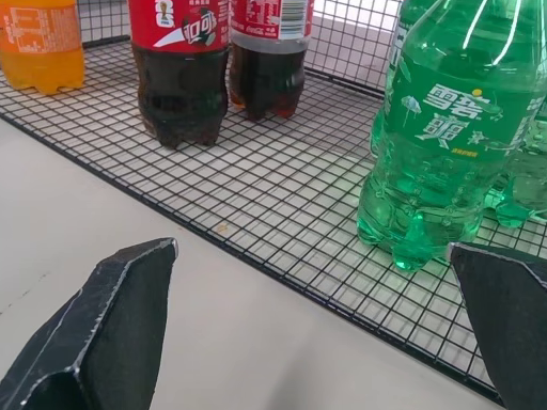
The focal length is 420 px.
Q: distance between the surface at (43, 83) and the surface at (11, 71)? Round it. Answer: approx. 3 cm
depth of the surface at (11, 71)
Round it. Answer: approx. 35 cm
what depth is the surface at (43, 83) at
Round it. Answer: approx. 36 cm
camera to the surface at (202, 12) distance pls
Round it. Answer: approx. 27 cm
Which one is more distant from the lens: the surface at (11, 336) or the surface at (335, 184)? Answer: the surface at (335, 184)
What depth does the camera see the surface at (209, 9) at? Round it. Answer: approx. 28 cm
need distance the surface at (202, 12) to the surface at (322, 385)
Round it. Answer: approx. 23 cm
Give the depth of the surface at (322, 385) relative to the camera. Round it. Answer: approx. 17 cm
